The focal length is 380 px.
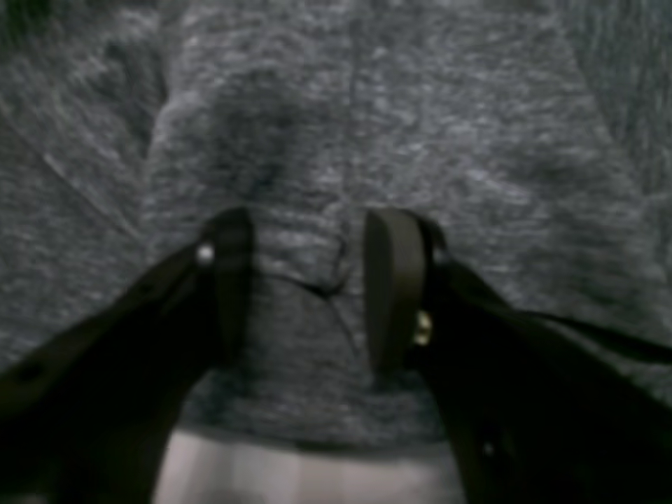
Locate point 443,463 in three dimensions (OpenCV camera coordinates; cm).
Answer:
(3.3, 6.6, 12.0)

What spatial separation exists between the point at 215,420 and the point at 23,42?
0.476ft

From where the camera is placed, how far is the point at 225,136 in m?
0.11

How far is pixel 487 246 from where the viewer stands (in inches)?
4.54

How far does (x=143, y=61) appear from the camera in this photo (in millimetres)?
129

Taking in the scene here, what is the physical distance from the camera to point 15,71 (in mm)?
125

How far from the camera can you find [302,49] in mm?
114

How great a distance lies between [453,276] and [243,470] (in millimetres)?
97

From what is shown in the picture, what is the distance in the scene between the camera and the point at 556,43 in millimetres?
125

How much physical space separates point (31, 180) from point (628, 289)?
193 millimetres

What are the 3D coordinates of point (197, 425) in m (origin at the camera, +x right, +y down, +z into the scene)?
(-0.046, 0.058, 0.123)

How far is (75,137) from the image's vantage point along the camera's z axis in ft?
0.41

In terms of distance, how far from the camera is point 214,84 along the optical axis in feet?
0.35

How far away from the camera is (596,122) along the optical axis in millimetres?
122

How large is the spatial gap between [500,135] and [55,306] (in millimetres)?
155

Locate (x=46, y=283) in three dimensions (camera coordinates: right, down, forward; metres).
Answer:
(-0.098, 0.011, 0.122)

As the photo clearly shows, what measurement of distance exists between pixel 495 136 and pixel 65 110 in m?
0.14

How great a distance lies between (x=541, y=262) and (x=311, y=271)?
68 mm
